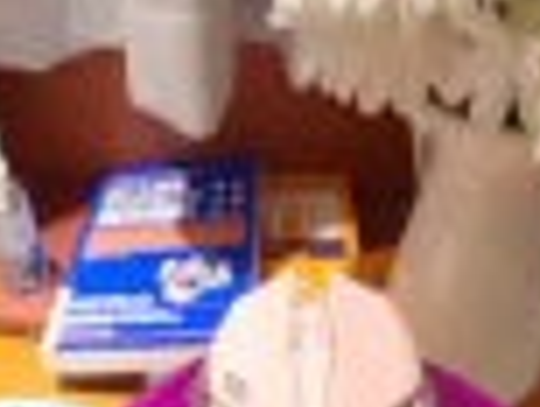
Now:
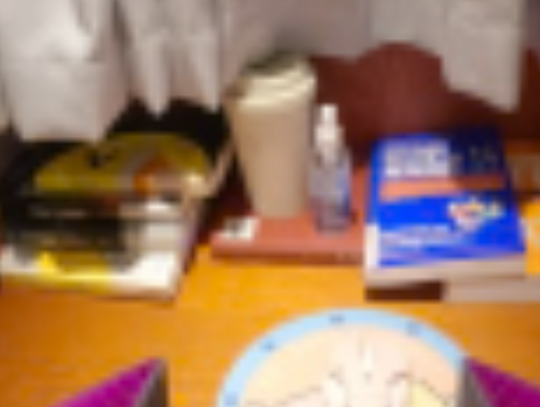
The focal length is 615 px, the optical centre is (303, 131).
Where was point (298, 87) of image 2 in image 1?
out of view
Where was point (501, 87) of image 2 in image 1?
[180, 101]
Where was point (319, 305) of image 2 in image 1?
out of view
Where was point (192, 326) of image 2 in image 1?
out of view
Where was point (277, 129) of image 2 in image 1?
out of view
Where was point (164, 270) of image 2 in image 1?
out of view
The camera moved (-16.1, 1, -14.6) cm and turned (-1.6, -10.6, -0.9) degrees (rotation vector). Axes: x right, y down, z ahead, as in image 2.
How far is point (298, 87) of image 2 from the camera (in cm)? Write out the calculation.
Same point in image 1: out of view, so can't triangulate
Depth by eye ~ 55.8 cm
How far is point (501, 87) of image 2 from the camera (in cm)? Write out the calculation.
Same point in image 1: (180, 101)
Lens distortion: too large to triangulate
Depth by eye ~ 47.5 cm
